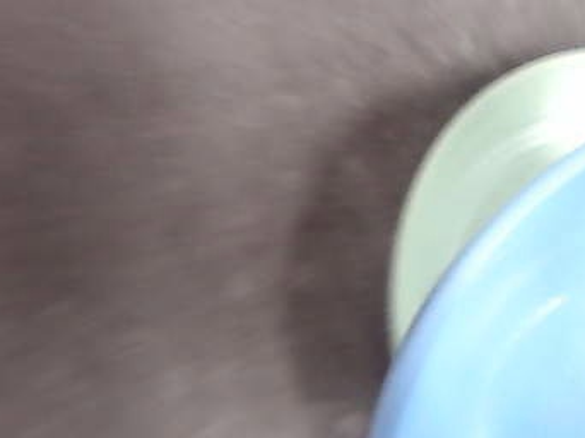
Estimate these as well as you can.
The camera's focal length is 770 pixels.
The range from the camera to the plate located at (495, 159) is 28.2cm.
The distance from the camera to the spot at (360, 72) exceeds that to the spot at (406, 283) by 5.0cm.
From the viewpoint of this photo, the spot at (45, 53) is 26.8cm away.
Seen from the camera, of the spot at (173, 300) and the spot at (457, 60) the further one is the spot at (457, 60).
Seen from the camera, the spot at (257, 414) lies at a depth of 24.4cm.
The estimated distance from the spot at (373, 84) to the plate located at (495, 159) is 5.3cm.
The spot at (373, 84) sits 29.2cm from the camera.
